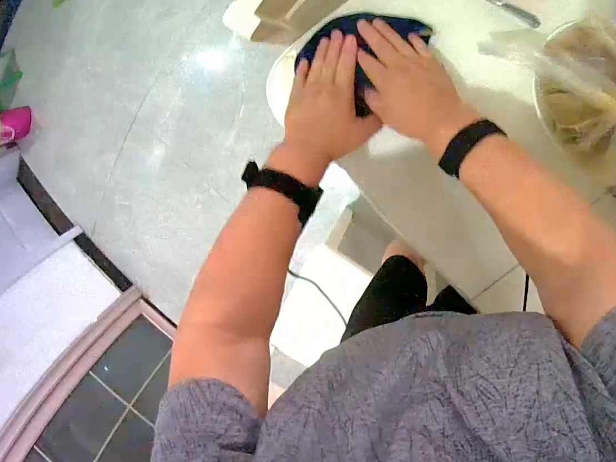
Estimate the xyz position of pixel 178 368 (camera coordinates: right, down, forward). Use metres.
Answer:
(-0.112, 0.106, 0.254)

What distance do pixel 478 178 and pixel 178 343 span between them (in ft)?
0.996

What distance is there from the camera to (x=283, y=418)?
205 mm

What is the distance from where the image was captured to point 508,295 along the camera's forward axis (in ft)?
1.430

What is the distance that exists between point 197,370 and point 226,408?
0.046m

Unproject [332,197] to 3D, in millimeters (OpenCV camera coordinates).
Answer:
(89, -127, 1310)

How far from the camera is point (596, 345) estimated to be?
15.0 cm

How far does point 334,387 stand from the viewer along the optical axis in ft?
0.802

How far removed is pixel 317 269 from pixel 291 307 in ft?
0.648

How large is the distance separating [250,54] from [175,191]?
61.8 centimetres

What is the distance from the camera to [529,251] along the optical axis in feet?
0.780

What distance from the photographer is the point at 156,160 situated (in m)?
1.384

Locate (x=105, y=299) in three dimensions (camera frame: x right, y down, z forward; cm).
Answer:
(-101.8, 27.1, 146.3)

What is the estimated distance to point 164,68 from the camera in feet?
4.279

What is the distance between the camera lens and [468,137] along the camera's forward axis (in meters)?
0.293

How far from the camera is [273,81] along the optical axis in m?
0.438
